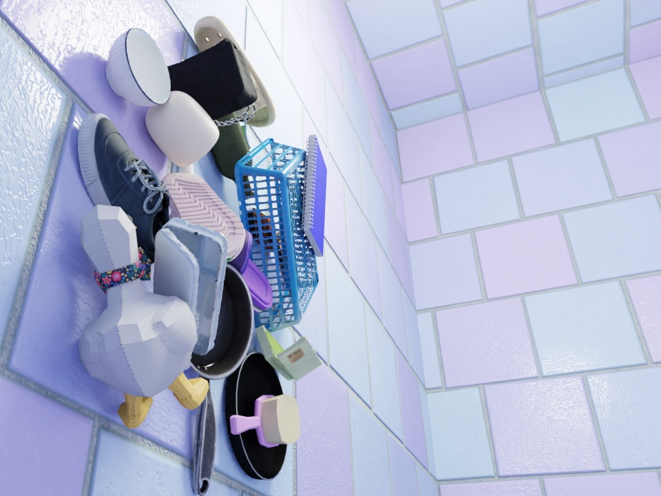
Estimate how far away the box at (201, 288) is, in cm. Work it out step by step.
Opposite edges: (200, 226), (194, 353)
True span across the line of sight: about 17.5 cm
Span in pixels = sqrt((200 - 194)^2 + (353 - 226)^2) = 127 px
Focal length: about 630 px
Distance from the camera = focal length * true span / span in pixels = 630 * 17.5 / 127 = 86.8 cm
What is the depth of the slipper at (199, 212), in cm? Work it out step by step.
Opposite edges: (162, 180), (244, 242)
True span across the line of sight: about 15.9 cm
Span in pixels = sqrt((244 - 162)^2 + (242 - 180)^2) = 103 px
Distance from the camera = focal length * true span / span in pixels = 630 * 15.9 / 103 = 97.3 cm
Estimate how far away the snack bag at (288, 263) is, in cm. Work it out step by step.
Opposite edges: (283, 233), (289, 294)
True span across the line of sight: about 14.4 cm
Span in pixels = sqrt((289 - 283)^2 + (294 - 233)^2) = 61 px
Distance from the camera = focal length * true span / span in pixels = 630 * 14.4 / 61 = 148.7 cm
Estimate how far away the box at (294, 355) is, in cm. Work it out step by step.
Opposite edges: (263, 325), (298, 380)
True span across the line of sight: about 12.7 cm
Span in pixels = sqrt((298 - 263)^2 + (380 - 325)^2) = 65 px
Distance from the camera = focal length * true span / span in pixels = 630 * 12.7 / 65 = 123.1 cm
